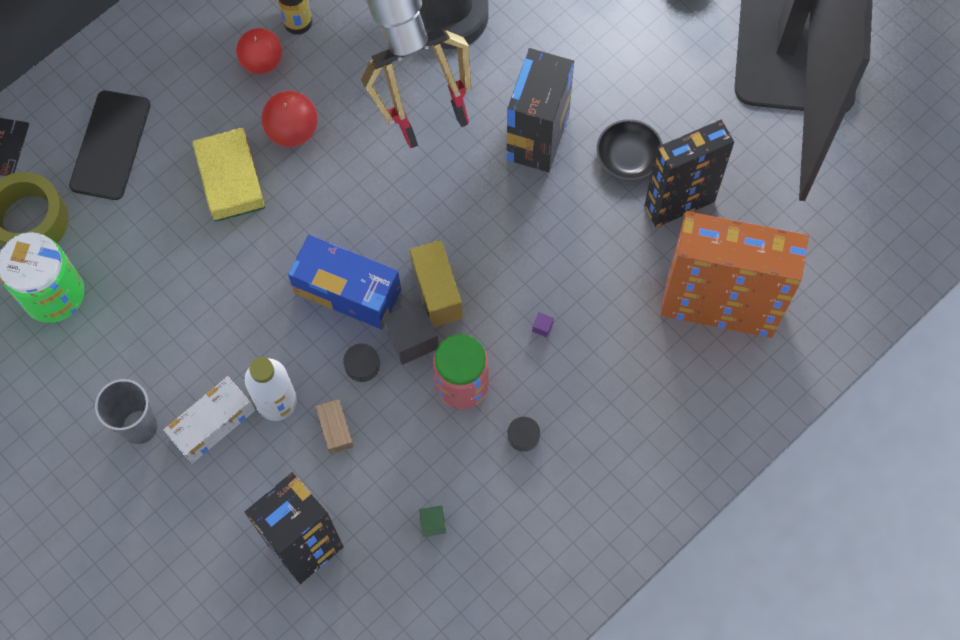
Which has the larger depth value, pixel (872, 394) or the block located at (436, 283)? Pixel (872, 394)
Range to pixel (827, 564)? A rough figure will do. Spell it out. Two hundred seventy-two centimetres
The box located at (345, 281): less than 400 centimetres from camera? Yes
